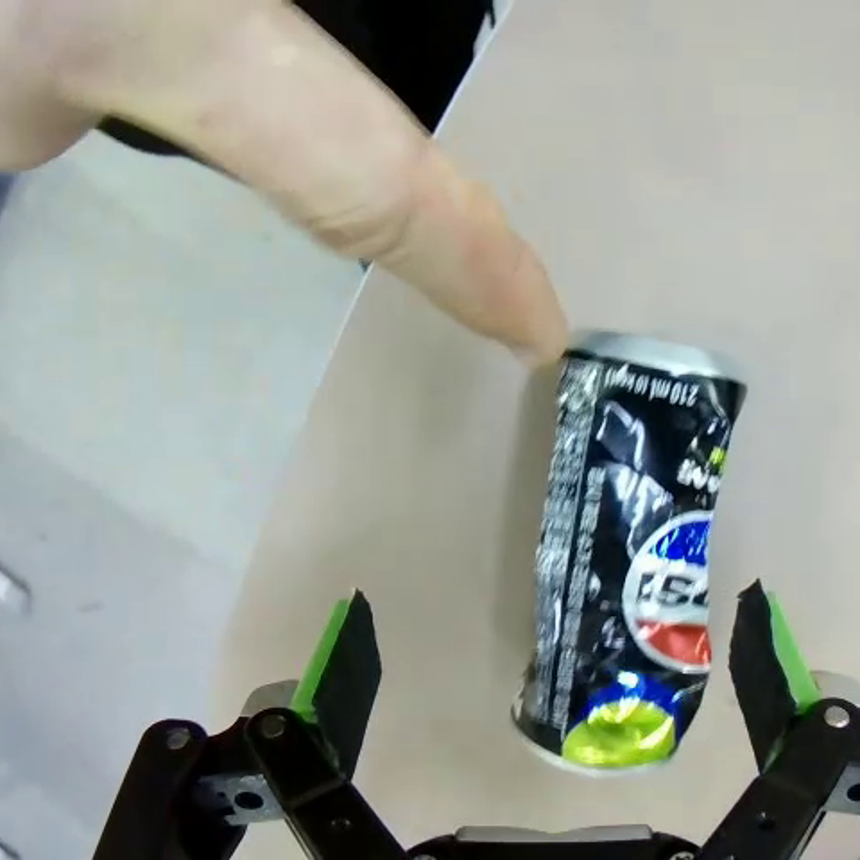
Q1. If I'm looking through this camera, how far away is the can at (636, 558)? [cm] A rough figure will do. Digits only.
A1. 15

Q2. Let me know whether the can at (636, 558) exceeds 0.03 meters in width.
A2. Yes.

